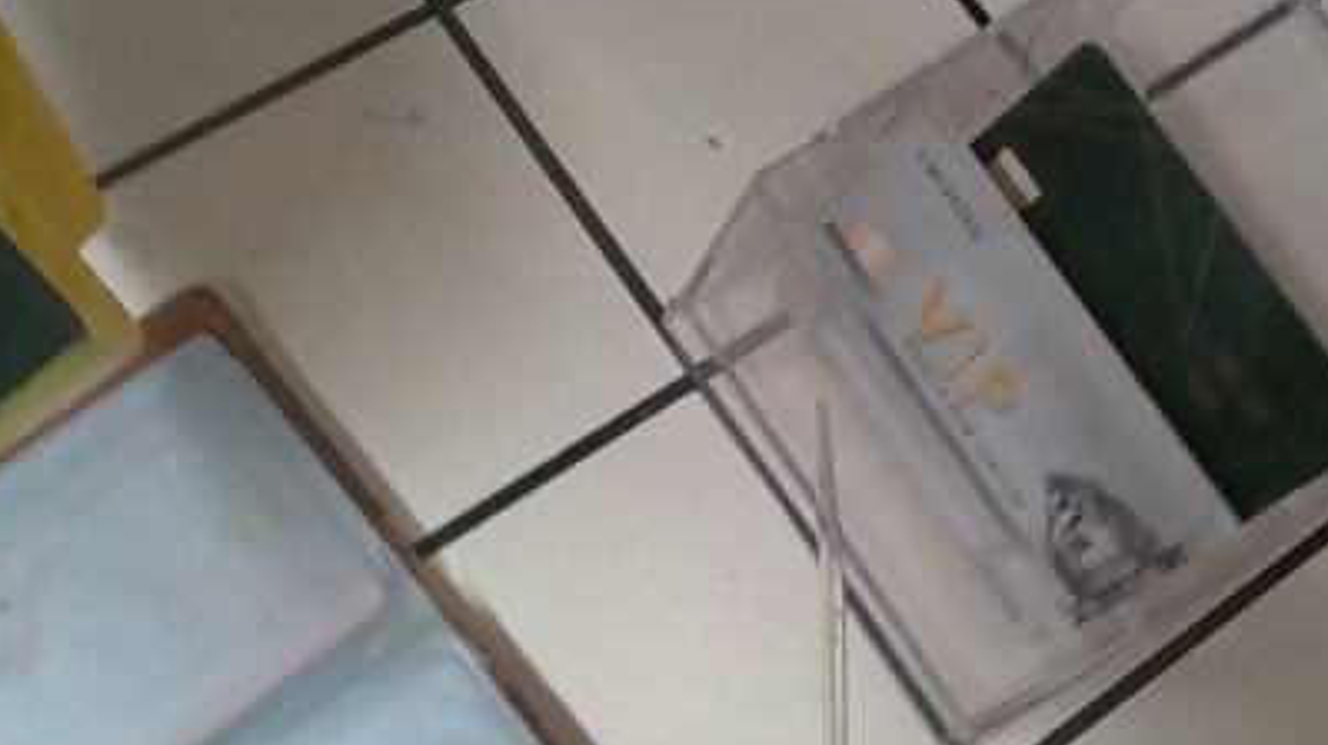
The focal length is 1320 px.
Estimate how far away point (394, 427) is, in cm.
25.6
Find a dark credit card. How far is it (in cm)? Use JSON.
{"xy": [1153, 254], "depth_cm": 23.2}
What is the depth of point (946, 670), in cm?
25.5
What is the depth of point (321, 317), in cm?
26.0
